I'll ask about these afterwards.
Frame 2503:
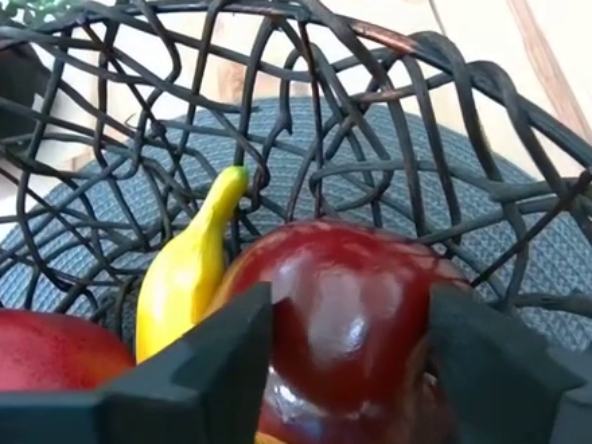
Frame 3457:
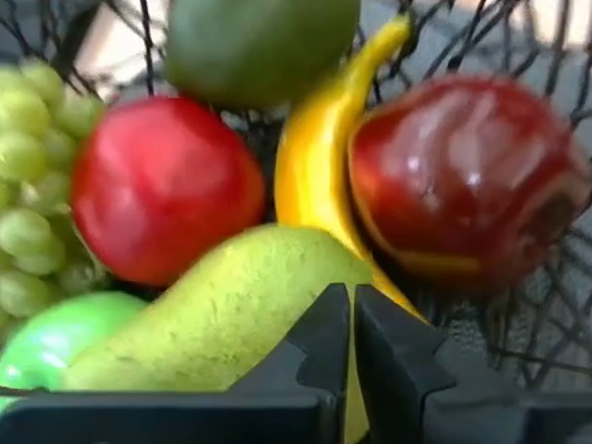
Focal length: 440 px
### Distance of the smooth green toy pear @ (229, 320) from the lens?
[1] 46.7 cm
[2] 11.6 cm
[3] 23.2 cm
[2] 11.6 cm

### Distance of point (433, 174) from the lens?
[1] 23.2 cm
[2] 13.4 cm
[2] 13.4 cm

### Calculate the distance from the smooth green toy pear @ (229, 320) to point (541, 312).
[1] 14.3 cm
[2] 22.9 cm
[1] 14.3 cm

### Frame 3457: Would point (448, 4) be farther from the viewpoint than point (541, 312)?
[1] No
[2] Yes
[2] Yes

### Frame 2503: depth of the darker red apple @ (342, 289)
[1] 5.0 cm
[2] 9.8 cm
[2] 9.8 cm

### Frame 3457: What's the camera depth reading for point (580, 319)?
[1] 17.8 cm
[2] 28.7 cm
[1] 17.8 cm

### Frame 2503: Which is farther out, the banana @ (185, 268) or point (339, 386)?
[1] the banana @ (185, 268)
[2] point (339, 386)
[1] the banana @ (185, 268)

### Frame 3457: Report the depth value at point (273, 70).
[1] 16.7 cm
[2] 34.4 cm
[1] 16.7 cm

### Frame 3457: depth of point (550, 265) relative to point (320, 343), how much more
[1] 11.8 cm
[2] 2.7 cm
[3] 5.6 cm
[1] 11.8 cm

